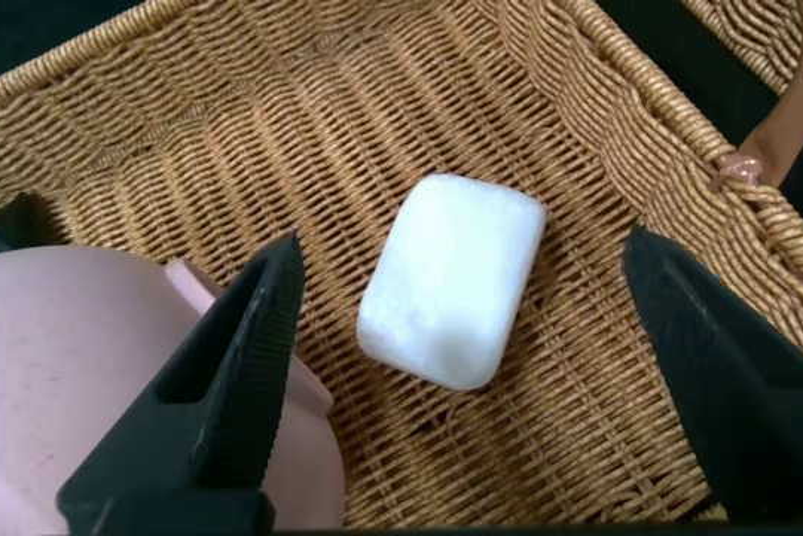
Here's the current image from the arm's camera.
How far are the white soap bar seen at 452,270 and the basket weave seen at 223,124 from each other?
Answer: About 168 millimeters, straight-line.
